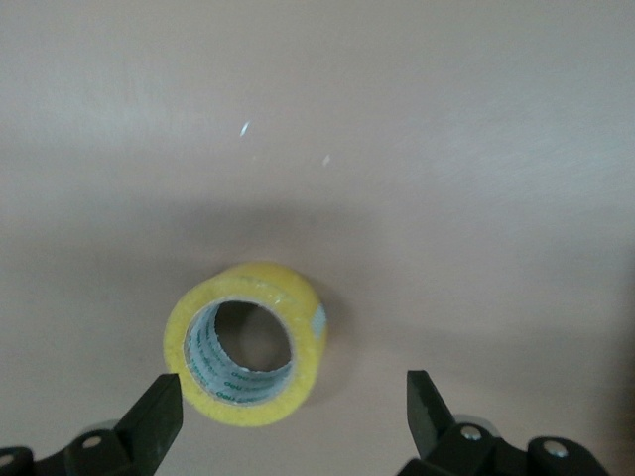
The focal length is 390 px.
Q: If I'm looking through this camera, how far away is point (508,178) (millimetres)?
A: ~260 millimetres
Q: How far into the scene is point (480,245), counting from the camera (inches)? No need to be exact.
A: ~11 inches
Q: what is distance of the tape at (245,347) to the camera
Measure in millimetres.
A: ~300 millimetres
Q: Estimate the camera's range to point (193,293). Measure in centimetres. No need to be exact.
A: ~25 centimetres
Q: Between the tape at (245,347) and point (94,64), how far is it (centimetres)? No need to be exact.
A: ~24 centimetres
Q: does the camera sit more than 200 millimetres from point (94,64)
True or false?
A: true
